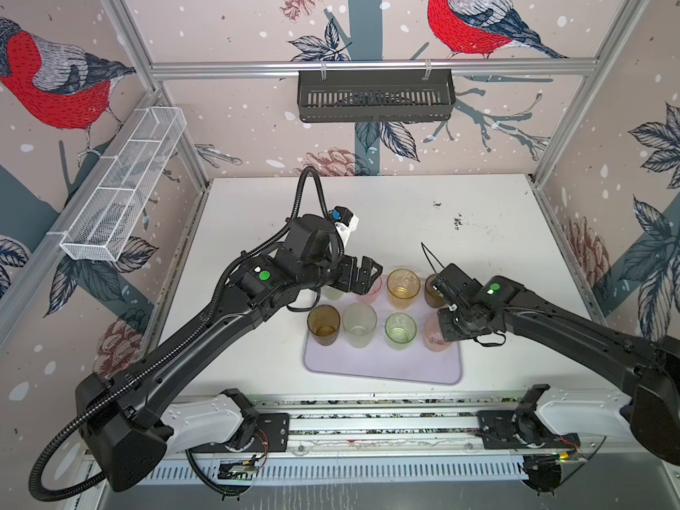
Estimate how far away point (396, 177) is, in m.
1.252
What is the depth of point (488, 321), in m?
0.579
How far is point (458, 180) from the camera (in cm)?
124.1
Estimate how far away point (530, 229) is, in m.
1.097
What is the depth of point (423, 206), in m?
1.158
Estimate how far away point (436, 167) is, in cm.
124.1
